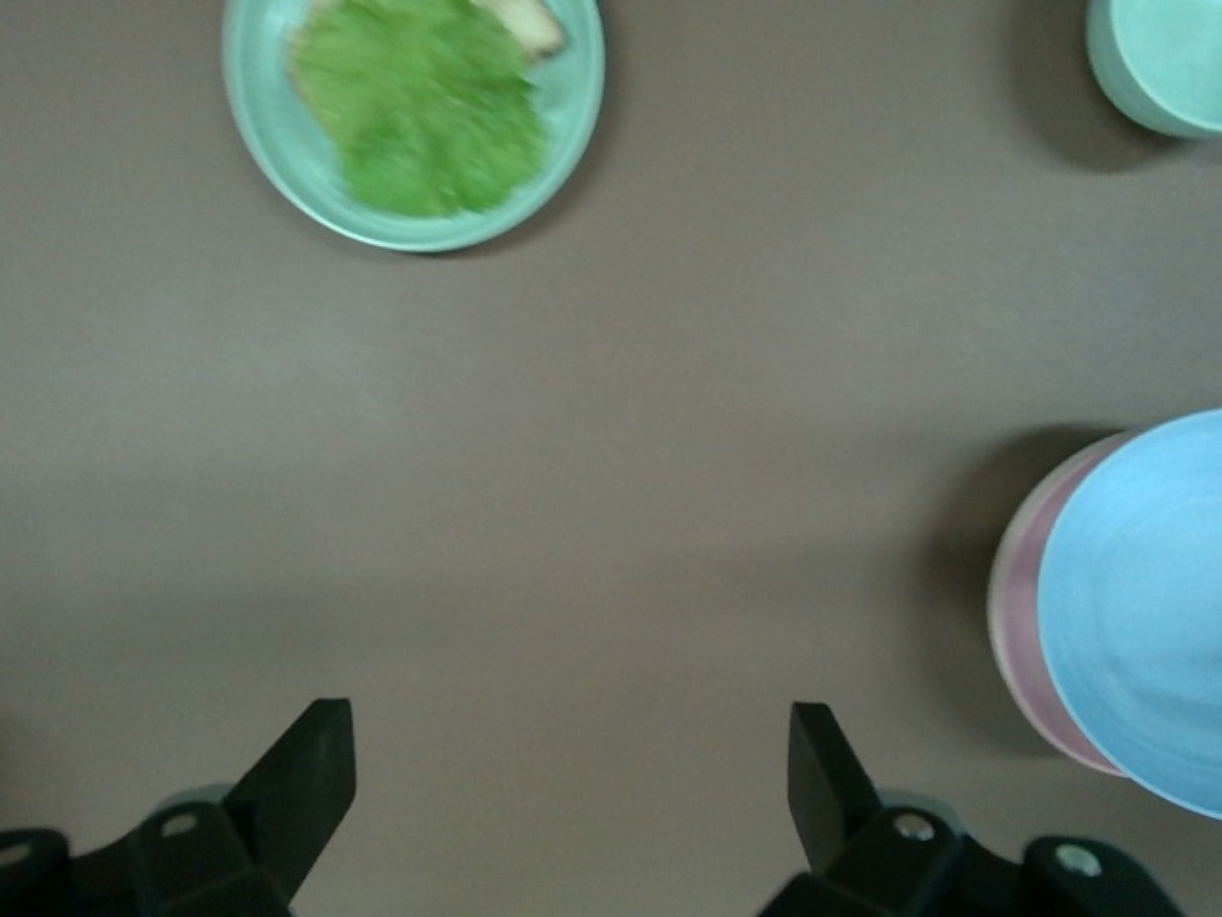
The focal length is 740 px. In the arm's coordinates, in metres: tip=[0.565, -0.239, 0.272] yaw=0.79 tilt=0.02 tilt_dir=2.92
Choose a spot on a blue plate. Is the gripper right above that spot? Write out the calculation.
Blue plate: at (1146, 612)
Going straight down, the gripper lands at: (605, 539)
Error right in the image ≈ 0.310 m
Error up in the image ≈ -0.044 m
Image right, in the arm's axes = (cos(yaw), sin(yaw)) = (cos(0.79), sin(0.79)) = (0.704, 0.710)
Image up, in the arm's axes = (-sin(yaw), cos(yaw)) = (-0.710, 0.704)
Move = error right × image right + error up × image up = 0.310 × (0.704, 0.710) + (-0.044) × (-0.710, 0.704) = (0.249, 0.189) m
Goal = tip + move = (0.565, -0.239) + (0.249, 0.189) = (0.814, -0.050) m
Length of the move = √(0.249² + 0.189²) = 0.313 m
Lined up (within 0.02 m)? 0.313 ≥ 0.02, so no
